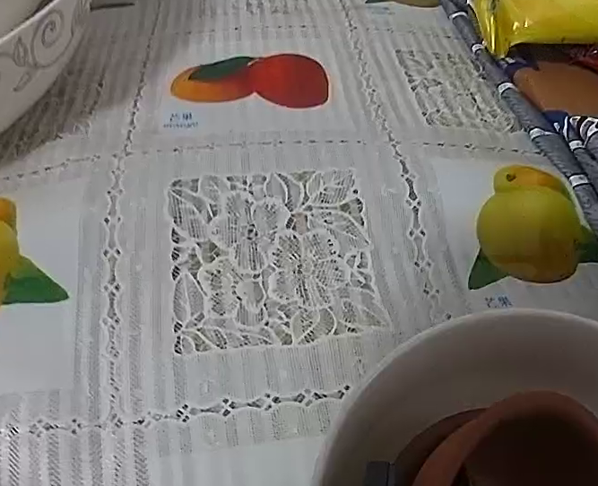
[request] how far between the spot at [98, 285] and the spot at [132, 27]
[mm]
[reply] 201 millimeters
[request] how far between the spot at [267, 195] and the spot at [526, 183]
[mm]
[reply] 117 millimeters
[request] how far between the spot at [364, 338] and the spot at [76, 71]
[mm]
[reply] 231 millimeters
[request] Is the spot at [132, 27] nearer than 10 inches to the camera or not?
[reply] no
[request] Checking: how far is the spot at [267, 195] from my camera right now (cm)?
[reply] 23.1 centimeters
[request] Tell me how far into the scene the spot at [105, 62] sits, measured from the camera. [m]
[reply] 0.299 meters
